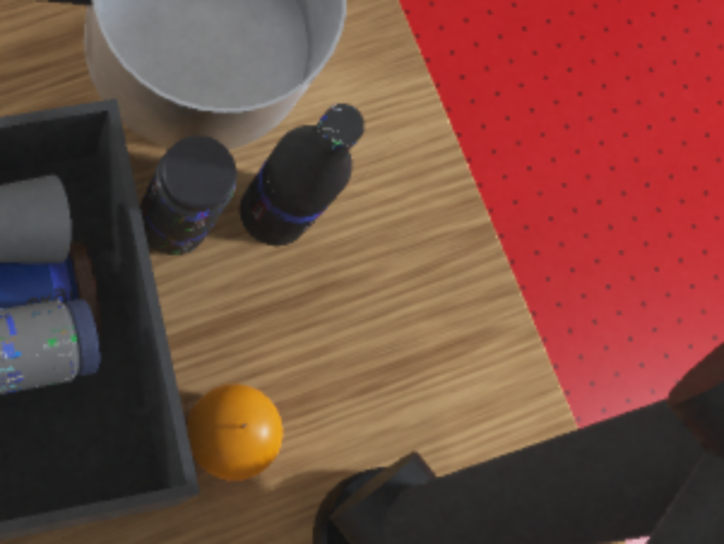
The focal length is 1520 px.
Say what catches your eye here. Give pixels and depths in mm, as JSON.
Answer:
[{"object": "pot", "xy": [188, 6], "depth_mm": 1285}, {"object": "jar", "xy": [188, 193], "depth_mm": 1099}]

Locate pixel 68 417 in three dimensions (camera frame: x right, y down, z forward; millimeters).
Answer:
(-230, 115, 1184)

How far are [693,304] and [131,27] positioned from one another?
1301 mm

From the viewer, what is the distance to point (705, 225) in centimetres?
238.4

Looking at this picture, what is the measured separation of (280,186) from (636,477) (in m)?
0.455

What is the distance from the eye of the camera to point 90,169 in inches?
48.53

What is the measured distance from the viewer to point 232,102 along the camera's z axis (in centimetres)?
127.5

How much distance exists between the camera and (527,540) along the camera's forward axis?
89.6 centimetres

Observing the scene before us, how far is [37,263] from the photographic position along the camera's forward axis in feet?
3.690

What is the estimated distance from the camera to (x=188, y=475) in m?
1.082

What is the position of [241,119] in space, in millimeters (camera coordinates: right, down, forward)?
(-93, -118, 1179)

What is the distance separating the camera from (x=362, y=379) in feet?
4.120

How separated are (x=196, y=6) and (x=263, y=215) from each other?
209mm

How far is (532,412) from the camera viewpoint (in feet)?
4.221
